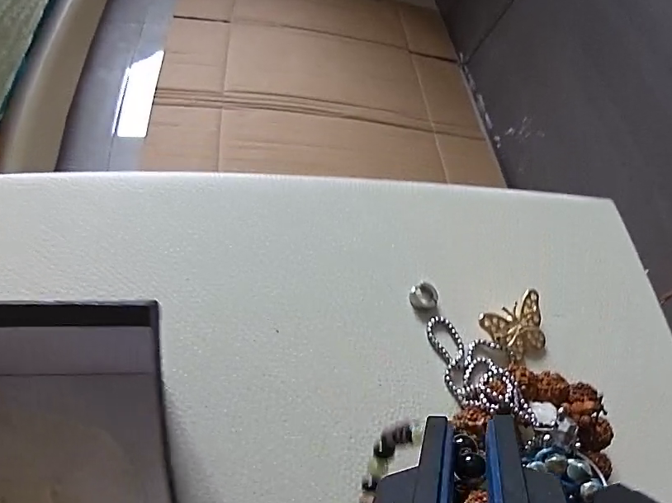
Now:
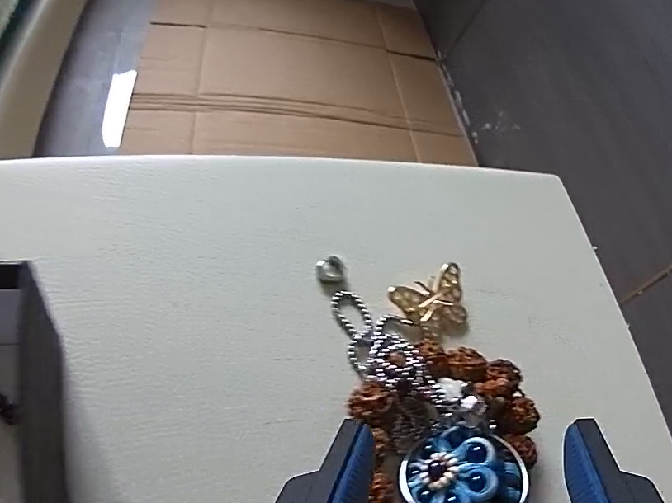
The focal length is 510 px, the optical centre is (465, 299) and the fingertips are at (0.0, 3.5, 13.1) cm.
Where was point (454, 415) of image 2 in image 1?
[548, 437]
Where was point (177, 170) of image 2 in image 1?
[261, 191]
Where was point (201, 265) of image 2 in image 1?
[296, 291]
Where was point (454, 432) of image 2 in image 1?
[547, 452]
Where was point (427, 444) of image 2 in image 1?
[523, 464]
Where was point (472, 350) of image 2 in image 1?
[556, 374]
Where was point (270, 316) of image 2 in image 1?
[366, 341]
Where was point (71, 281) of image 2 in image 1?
[164, 307]
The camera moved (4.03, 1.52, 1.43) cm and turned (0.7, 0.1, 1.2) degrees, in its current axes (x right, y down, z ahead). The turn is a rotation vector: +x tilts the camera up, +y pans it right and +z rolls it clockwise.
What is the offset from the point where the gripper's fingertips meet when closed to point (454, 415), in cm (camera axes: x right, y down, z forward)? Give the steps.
Same point in image 1: (548, 437)
Lens distortion: small
Corrected for the turn = (548, 437) rotated by (-0.7, -0.1, -1.2) degrees = (550, 442)
Parallax in x = 550 - 454 = 96 px
Pixels from centre = 550 - 465 = 85 px
Depth = (focal length × move right - pixels from centre × move ahead) / parallax = (510 × 4.03 - 85 × 1.43) / 96 = (2055.3 - 121.55) / 96 = 1933.75 / 96 = 20.1 cm
Right of the camera = (x - centre x) × depth / focal length = (454 - 465) × 20.1 / 510 = -0.4 cm
Down from the camera = (y - centre y) × depth / focal length = (415 - 299) × 20.1 / 510 = 4.6 cm
From the fingertips = (right, down, depth) - fingertips = (-0.4, 4.6, 20.1) - (0.0, 3.5, 13.1) = (-0.4, 1.1, 7.0) cm
Between the fingers? no
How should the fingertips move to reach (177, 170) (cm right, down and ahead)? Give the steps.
Same point in image 1: (261, 191)
Lens distortion: too large to triangulate
Depth ≈ 20.7 cm
Right of the camera ≈ -13.6 cm
Down from the camera ≈ -6.1 cm
From the fingertips = (right, down, depth) - fingertips = (-13.6, -6.1, 20.7) - (0.0, 3.5, 13.1) = (-13.6, -9.6, 7.6) cm
Between the fingers? no
